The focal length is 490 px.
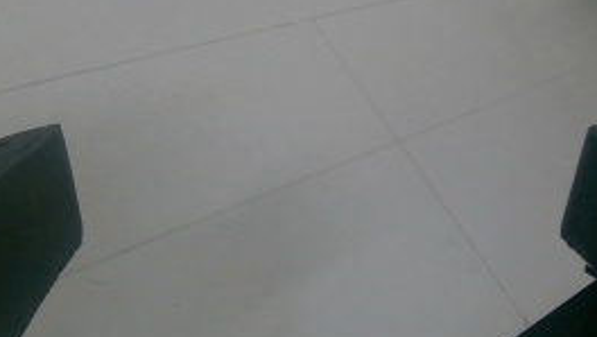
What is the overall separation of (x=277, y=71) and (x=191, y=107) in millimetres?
53

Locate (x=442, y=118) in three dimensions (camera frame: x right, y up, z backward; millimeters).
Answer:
(80, 28, -278)

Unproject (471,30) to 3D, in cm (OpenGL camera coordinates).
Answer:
(11.2, 8.9, -32.4)

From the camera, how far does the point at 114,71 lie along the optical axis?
0.240 m

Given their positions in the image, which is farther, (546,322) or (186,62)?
(186,62)

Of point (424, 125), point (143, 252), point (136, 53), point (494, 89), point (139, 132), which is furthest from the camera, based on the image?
point (494, 89)

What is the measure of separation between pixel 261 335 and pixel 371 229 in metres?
0.072

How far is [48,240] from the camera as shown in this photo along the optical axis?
7.6cm

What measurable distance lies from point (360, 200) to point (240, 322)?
0.272 feet

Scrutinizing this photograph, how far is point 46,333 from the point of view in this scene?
0.563 feet

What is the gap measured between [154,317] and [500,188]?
0.185 meters

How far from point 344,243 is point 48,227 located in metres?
0.160

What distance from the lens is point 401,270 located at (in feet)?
0.728

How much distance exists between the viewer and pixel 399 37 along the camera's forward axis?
0.304 m

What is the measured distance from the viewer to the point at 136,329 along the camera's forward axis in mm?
180

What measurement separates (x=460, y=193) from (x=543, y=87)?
114mm

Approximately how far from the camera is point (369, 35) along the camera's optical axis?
29.9cm

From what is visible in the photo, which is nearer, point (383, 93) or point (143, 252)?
point (143, 252)

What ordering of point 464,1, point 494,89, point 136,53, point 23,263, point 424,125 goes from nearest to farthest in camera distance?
point 23,263 < point 136,53 < point 424,125 < point 494,89 < point 464,1

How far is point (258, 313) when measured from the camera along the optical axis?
0.195m

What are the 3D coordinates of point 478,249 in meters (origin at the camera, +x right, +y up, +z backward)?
(0.087, -0.040, -0.238)

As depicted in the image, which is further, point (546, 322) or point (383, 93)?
point (383, 93)

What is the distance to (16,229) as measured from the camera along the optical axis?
0.226ft
